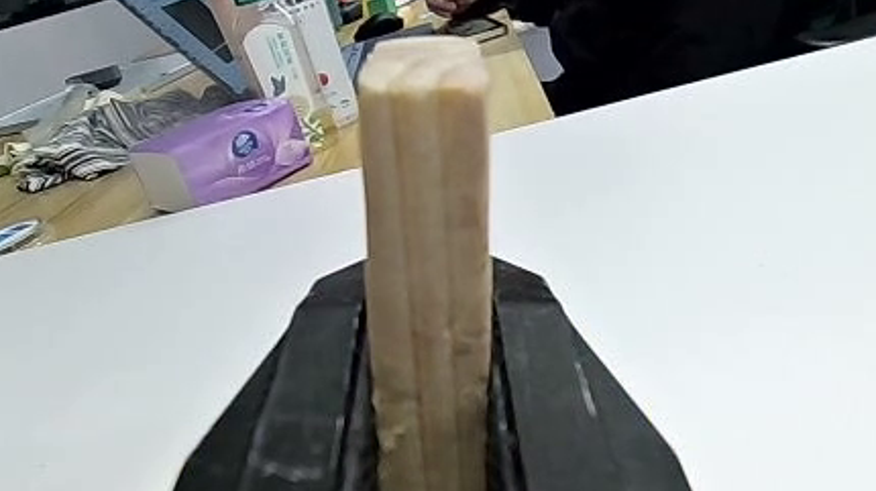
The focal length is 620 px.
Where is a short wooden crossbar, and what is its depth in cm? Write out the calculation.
Position in the image: (428, 359)
Edges: (374, 382), (488, 379)
Size in the image = sqrt((488 - 374)^2 + (382 - 379)^2) = 114 px
Actual size: about 1.3 cm
Distance = focal length * actual size / size in the image = 620 * 1.3 / 114 = 7.1 cm
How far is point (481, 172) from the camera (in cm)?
6.5
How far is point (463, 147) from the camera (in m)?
0.064
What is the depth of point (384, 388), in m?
0.069
